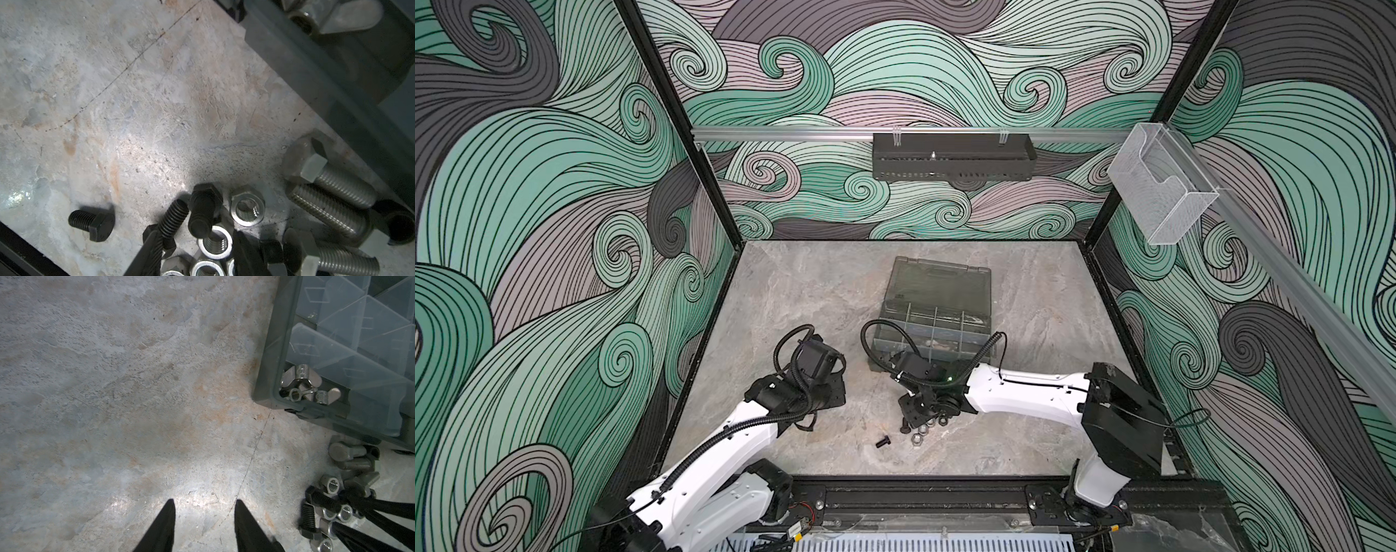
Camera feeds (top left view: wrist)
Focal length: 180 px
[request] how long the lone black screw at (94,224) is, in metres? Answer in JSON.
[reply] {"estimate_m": 0.03}
